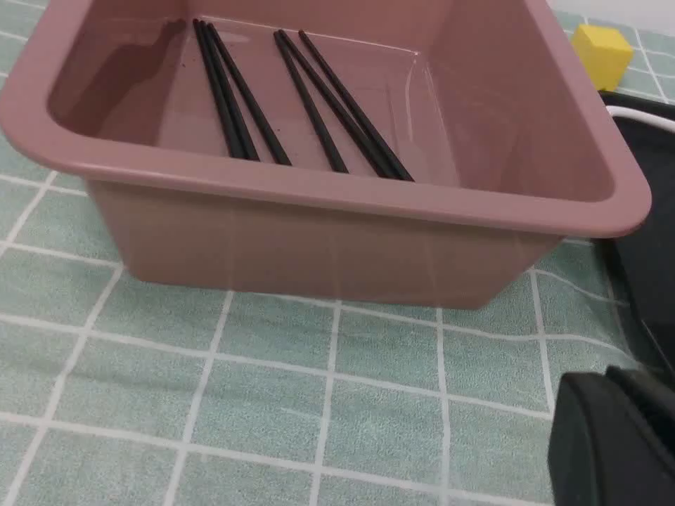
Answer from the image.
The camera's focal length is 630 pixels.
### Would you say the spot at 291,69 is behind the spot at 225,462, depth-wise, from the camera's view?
Yep.

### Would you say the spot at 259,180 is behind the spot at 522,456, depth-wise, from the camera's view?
Nope.

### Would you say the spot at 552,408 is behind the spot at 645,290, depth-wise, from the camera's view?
Nope.

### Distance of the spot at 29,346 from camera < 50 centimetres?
Yep.

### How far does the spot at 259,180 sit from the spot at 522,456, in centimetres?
About 15 centimetres.

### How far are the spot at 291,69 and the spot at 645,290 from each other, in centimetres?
About 25 centimetres.

